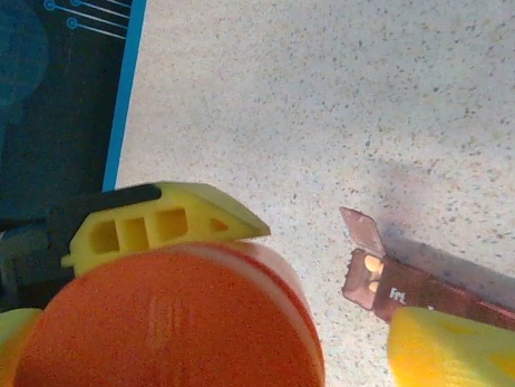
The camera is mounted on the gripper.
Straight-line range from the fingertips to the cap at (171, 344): 3 centimeters.
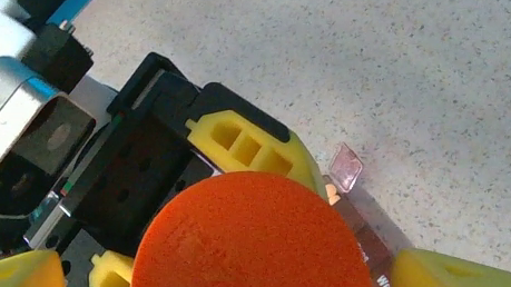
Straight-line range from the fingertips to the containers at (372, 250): 28 centimeters.
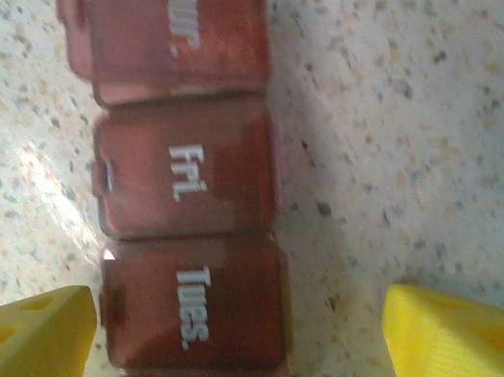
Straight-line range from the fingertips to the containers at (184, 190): 3 centimeters.
